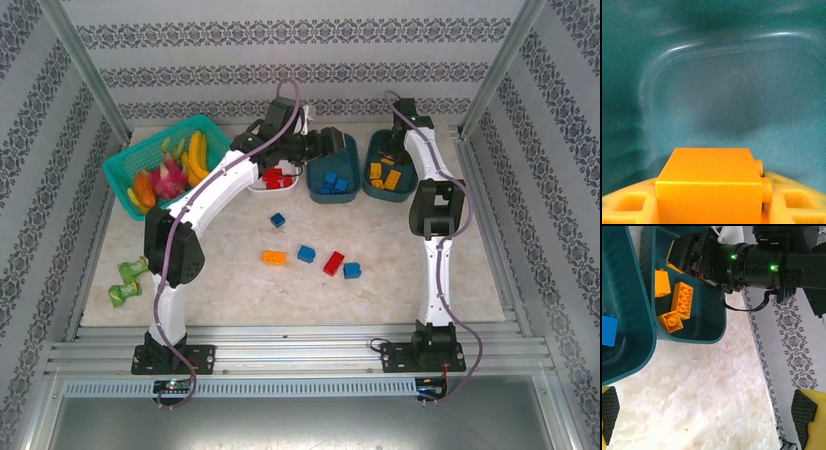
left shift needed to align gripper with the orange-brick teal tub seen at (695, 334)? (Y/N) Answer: Y
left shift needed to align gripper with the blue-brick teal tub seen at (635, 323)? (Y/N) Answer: Y
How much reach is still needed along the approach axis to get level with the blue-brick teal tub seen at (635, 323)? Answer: 21.0 centimeters in the pointing direction.
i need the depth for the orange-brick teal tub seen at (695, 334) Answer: That's 43.1 centimeters.
